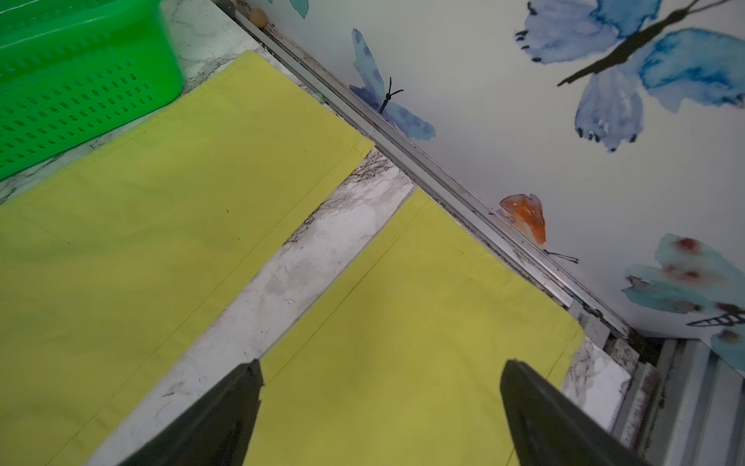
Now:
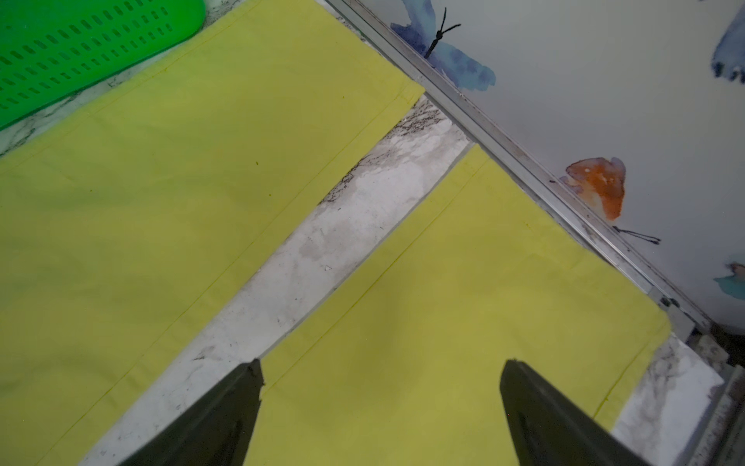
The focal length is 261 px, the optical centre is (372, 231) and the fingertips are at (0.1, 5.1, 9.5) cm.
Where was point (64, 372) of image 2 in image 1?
[32, 419]
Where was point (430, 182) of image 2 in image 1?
[381, 221]
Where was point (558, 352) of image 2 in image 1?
[494, 360]
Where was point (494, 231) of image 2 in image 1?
[436, 260]
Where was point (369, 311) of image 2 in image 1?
[329, 337]
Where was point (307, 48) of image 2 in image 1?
[273, 111]
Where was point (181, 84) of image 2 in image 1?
[159, 144]
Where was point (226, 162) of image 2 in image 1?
[199, 211]
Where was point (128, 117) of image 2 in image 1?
[109, 175]
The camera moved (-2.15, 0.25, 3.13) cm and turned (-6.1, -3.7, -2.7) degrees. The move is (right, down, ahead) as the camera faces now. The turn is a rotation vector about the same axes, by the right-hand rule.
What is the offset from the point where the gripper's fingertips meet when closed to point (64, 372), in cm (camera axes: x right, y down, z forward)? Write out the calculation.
Same point in image 1: (32, 419)
Lens distortion: small
Corrected for the turn = (32, 419) rotated by (6.1, 3.7, 2.7) degrees = (85, 355)
Parallax in x = 85 - 64 = 21 px
Pixels from centre = 85 - 372 = -287 px
Depth = (focal length * move right - pixels from centre * move ahead) / parallax = (261 * (-2.15) - (-287) * 3.13) / 21 = (-561.15 - (-898.31)) / 21 = 337.16 / 21 = 16.1 cm
Right of the camera ~ -19.0 cm
Down from the camera ~ 8.2 cm
Offset = (right, down, depth) - fingertips = (-19.0, 8.2, 16.1) - (0.1, 5.1, 9.5) = (-19.1, 3.1, 6.6) cm
Is that point where the fingertips would close? no
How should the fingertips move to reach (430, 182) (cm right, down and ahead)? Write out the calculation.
Same point in image 1: (381, 221)
Lens distortion: small
Corrected for the turn = (381, 221) rotated by (6.1, 3.7, 2.7) degrees = (399, 194)
Parallax in x = 399 - 430 = -31 px
Pixels from centre = 399 - 372 = 27 px
Depth = (focal length * move right - pixels from centre * move ahead) / parallax = (261 * (-2.15) - 27 * 3.13) / (-31) = (-561.15 - 84.51) / (-31) = -645.66 / (-31) = 20.8 cm
Right of the camera ~ 4.7 cm
Down from the camera ~ -3.6 cm
Offset = (right, down, depth) - fingertips = (4.7, -3.6, 20.8) - (0.1, 5.1, 9.5) = (4.6, -8.7, 11.3) cm
Is that point where the fingertips would close? no
